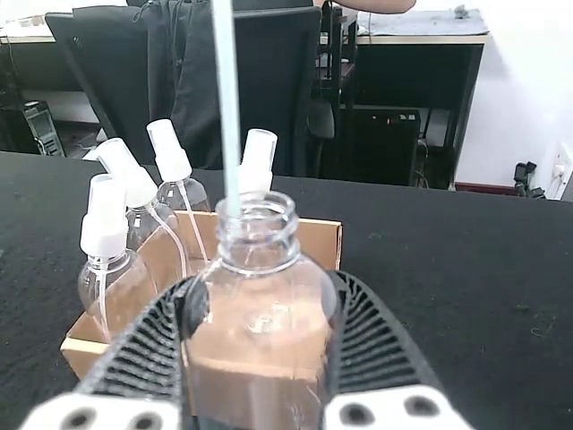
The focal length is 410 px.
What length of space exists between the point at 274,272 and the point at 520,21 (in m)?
1.695

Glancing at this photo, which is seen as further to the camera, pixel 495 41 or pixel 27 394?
pixel 495 41

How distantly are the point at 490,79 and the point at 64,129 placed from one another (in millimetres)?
1787

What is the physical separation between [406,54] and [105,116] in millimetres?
1316

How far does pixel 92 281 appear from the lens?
0.741 ft

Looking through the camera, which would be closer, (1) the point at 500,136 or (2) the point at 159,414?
(2) the point at 159,414

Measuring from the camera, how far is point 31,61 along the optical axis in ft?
5.419

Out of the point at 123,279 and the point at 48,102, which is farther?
the point at 48,102

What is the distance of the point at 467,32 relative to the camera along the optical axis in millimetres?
1520

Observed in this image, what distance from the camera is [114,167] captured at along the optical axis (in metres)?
0.252

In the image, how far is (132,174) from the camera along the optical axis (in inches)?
10.25

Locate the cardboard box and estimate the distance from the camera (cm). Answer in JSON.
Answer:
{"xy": [319, 235], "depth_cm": 33.2}

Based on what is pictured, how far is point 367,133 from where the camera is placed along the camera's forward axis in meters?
1.698

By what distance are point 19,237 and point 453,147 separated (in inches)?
67.38

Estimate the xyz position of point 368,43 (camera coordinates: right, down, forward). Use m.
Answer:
(0.351, -0.674, 1.624)

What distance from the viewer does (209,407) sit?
10.6cm

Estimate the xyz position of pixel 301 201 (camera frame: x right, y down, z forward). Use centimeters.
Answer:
(2.3, -1.3, 43.1)

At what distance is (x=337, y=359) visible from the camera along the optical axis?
9.1cm
